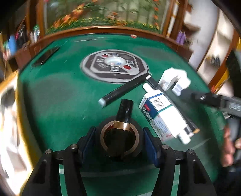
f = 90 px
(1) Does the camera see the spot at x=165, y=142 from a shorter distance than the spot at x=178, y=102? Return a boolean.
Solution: True
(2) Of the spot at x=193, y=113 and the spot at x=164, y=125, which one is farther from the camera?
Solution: The spot at x=193, y=113
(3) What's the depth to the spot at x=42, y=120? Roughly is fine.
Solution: 12 centimetres
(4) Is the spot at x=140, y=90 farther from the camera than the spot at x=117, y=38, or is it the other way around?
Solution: The spot at x=117, y=38
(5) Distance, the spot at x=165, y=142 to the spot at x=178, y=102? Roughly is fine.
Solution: 11 centimetres
